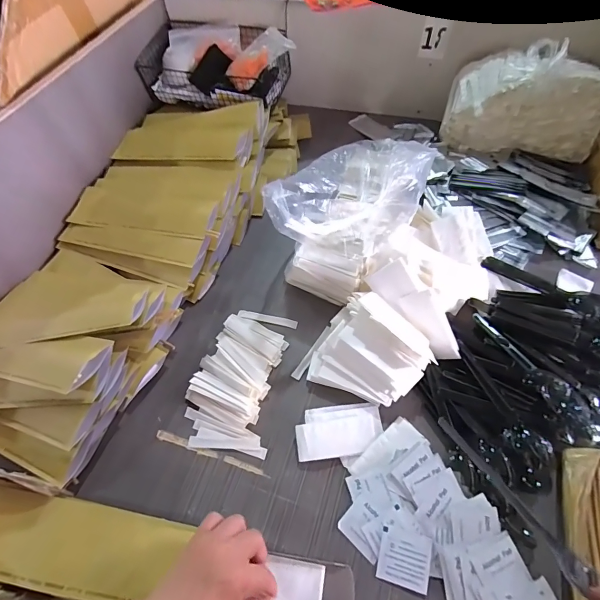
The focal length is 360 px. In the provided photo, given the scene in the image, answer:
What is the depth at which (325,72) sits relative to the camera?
75.3cm

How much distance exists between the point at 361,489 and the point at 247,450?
0.459 ft

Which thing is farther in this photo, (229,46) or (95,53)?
(229,46)

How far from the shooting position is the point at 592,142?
2.036 ft

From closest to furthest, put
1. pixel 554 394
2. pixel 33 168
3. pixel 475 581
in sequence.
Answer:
pixel 475 581
pixel 554 394
pixel 33 168

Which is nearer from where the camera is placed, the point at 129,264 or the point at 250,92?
the point at 129,264

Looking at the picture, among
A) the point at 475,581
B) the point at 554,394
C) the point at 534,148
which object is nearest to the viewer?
the point at 475,581

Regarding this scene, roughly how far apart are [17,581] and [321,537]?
315 millimetres

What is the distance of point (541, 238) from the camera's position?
573mm

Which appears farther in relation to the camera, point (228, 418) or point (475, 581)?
point (228, 418)

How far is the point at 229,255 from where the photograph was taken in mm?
605

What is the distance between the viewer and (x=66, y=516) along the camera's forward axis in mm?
392

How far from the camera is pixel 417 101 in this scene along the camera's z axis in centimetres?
74.9

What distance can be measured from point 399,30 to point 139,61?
497 mm

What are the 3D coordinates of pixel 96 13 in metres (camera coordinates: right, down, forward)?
(-0.363, -0.511, 0.642)

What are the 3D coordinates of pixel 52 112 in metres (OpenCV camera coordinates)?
(-0.366, -0.277, 0.531)

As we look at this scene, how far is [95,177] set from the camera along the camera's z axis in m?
0.665

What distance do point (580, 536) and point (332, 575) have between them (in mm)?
244

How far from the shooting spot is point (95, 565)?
370 mm

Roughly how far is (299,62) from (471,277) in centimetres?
57.2

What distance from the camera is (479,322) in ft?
1.632

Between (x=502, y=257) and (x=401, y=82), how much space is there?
0.425 metres

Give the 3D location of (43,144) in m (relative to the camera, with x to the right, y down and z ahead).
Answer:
(-0.383, -0.232, 0.536)
